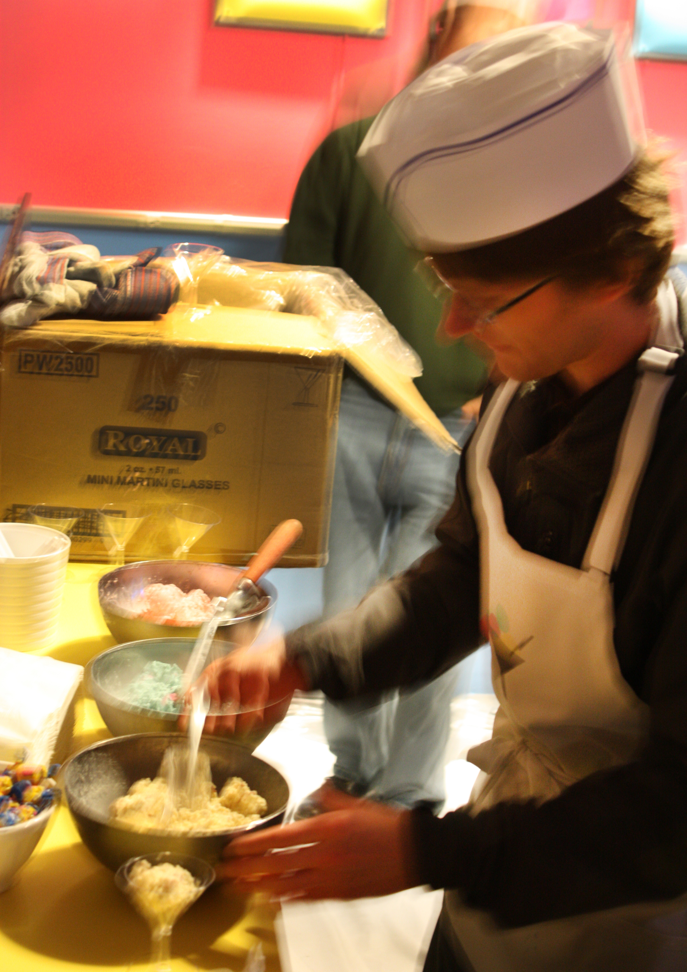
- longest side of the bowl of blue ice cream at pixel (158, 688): 0.209 metres.
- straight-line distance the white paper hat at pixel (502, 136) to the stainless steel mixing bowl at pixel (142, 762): 0.654 metres.
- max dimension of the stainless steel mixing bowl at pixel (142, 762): 0.199 metres.
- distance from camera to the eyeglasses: 1.101 metres.
